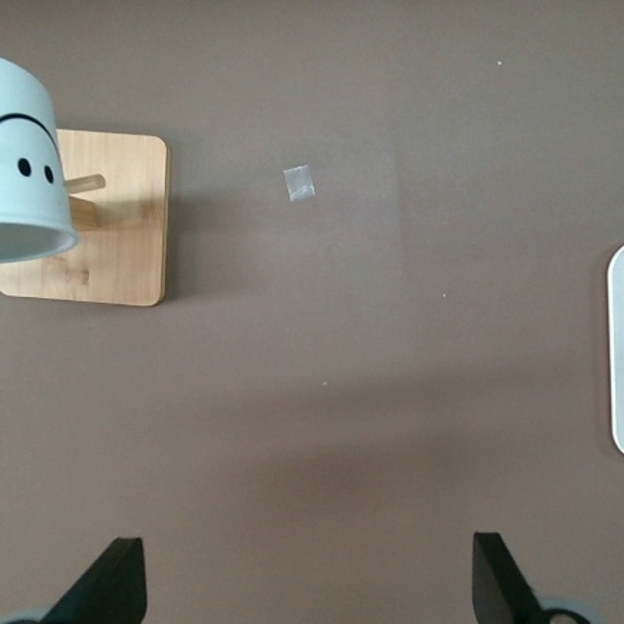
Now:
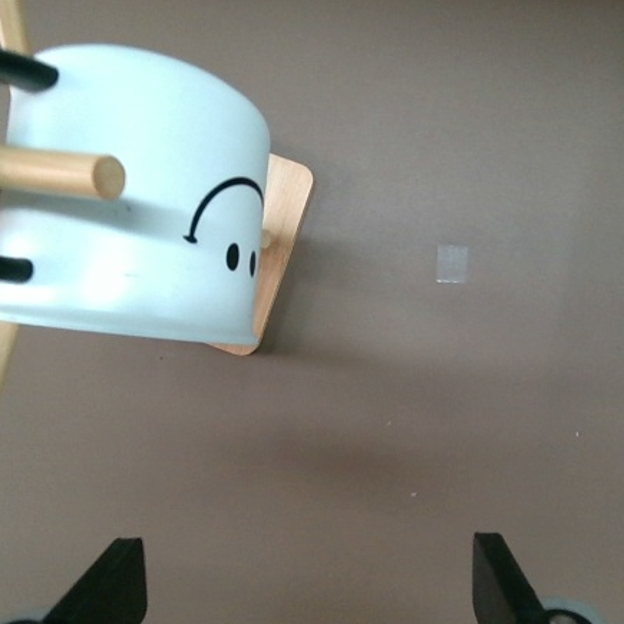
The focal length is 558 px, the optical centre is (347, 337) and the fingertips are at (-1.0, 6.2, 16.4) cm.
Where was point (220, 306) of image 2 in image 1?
[22, 198]
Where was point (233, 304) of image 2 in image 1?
[34, 198]
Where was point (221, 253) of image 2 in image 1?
[13, 164]
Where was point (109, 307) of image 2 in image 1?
out of view
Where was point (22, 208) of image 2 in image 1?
out of view
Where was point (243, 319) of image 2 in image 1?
[50, 210]
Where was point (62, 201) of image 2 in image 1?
out of view
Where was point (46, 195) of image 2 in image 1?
out of view
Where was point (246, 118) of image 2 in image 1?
[6, 71]
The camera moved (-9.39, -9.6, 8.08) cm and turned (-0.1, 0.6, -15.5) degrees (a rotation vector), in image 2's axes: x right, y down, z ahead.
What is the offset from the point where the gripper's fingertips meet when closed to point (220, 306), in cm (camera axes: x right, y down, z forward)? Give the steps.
Match in image 1: (22, 198)
Lens distortion: small
Corrected for the turn = (22, 198) rotated by (0.1, -0.6, 15.5) degrees = (64, 113)
Shift in y = 113 − 306 = -193 px
Pixels from centre = 113 − 337 = -224 px
Depth = (focal length × move down − pixels from centre × move ahead) / shift = (558 × (-9.6) − (-224) × 8.08) / (-193) = (-5356.8 − (-1809.92)) / (-193) = -3546.88 / (-193) = 18.4 cm
Right of the camera = (x − centre x) × depth / focal length = (220 − 347) × 18.4 / 558 = -4.2 cm
Down from the camera = (y − centre y) × depth / focal length = (306 − 337) × 18.4 / 558 = -1.0 cm
From the fingertips = (right, down, depth) − fingertips = (-4.2, -1.0, 18.4) − (-1.0, 6.2, 16.4) = (-3.2, -7.2, 2.0) cm
Is that point where the fingertips would close? no
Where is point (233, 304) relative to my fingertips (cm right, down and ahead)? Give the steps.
Match in image 1: (34, 198)
Lens distortion: small
Corrected for the turn = (34, 198) rotated by (0.1, -0.6, 15.5) degrees = (75, 116)
Shift in y = 116 − 304 = -188 px
Pixels from centre = 116 − 337 = -221 px
Depth = (focal length × move down − pixels from centre × move ahead) / shift = (558 × (-9.6) − (-221) × 8.08) / (-188) = (-5356.8 − (-1785.68)) / (-188) = -3571.12 / (-188) = 19.0 cm
Right of the camera = (x − centre x) × depth / focal length = (233 − 347) × 19.0 / 558 = -3.9 cm
Down from the camera = (y − centre y) × depth / focal length = (304 − 337) × 19.0 / 558 = -1.1 cm
From the fingertips = (right, down, depth) − fingertips = (-3.9, -1.1, 19.0) − (-1.0, 6.2, 16.4) = (-2.9, -7.3, 2.6) cm
Is that point where the fingertips would close? no
